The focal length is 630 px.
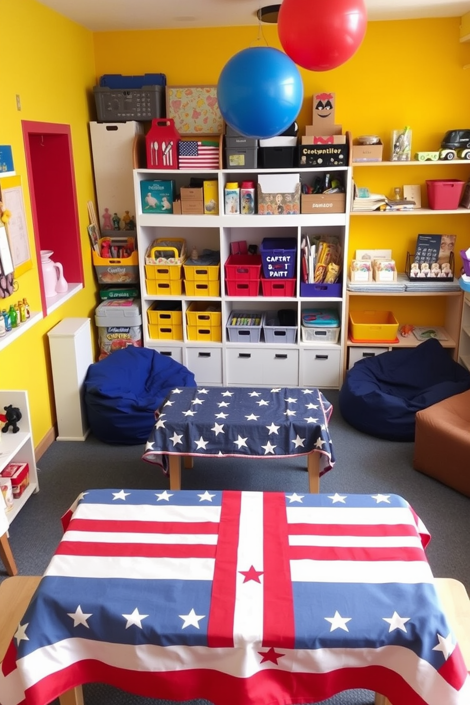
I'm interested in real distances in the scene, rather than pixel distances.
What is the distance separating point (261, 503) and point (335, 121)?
316 centimetres

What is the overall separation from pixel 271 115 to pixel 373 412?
2232 millimetres

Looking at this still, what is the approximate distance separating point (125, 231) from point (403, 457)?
2551 millimetres

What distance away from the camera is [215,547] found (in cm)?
207

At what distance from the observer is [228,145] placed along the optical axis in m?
4.31

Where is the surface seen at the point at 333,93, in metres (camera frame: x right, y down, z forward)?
(0.68, -1.79, 4.35)

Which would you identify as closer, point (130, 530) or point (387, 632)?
point (387, 632)

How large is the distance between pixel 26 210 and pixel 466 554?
288cm

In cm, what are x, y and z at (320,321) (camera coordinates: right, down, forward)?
(63, -22, 461)

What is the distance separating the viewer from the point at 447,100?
4.40 m

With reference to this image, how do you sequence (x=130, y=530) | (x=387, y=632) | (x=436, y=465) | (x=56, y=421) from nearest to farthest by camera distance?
(x=387, y=632) < (x=130, y=530) < (x=436, y=465) < (x=56, y=421)

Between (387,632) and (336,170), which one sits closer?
(387,632)

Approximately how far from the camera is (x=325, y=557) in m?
2.02

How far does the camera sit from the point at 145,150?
15.3 ft

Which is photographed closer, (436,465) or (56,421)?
(436,465)

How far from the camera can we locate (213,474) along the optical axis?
3621mm

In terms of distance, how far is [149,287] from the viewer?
4668 mm

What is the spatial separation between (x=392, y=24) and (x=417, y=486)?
3.07 metres

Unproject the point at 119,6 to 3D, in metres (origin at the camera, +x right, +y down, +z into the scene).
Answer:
(-0.68, -2.05, 3.72)

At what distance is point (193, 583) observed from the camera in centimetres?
191

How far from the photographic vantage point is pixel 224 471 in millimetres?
3648

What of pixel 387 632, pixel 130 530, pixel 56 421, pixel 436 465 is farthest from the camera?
pixel 56 421

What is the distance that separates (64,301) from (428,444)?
7.91 ft
